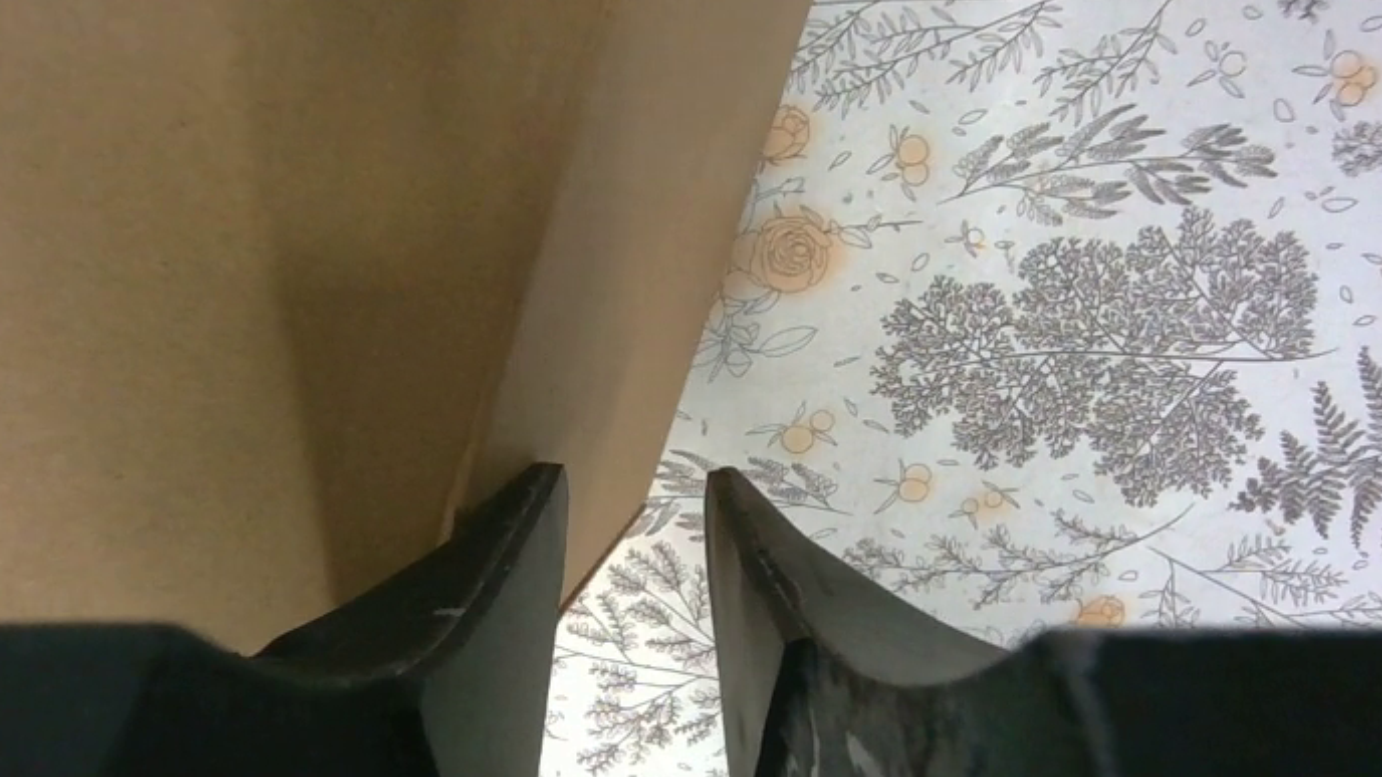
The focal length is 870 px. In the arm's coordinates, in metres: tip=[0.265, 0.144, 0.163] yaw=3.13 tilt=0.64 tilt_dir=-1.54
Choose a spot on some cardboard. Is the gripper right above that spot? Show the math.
Cardboard: at (348, 129)
Spot straight below the gripper: (650, 327)
Gap right in the picture ≈ -0.033 m
Gap up in the picture ≈ 0.058 m
Picture right, in the arm's axes = (cos(yaw), sin(yaw)) = (cos(3.13), sin(3.13)) = (-1.000, 0.012)
Picture up, in the arm's axes = (-sin(yaw), cos(yaw)) = (-0.012, -1.000)
Move = gap right * picture right + gap up * picture up = -0.033 * (-1.000, 0.012) + 0.058 * (-0.012, -1.000) = (0.032, -0.058) m
Target = tip + move = (0.265, 0.144) + (0.032, -0.058) = (0.297, 0.086) m
Distance to move = sqrt(0.032^2 + (-0.058)^2) = 0.066 m
Lined up (within 0.02 m)? 0.066 >= 0.02, so no
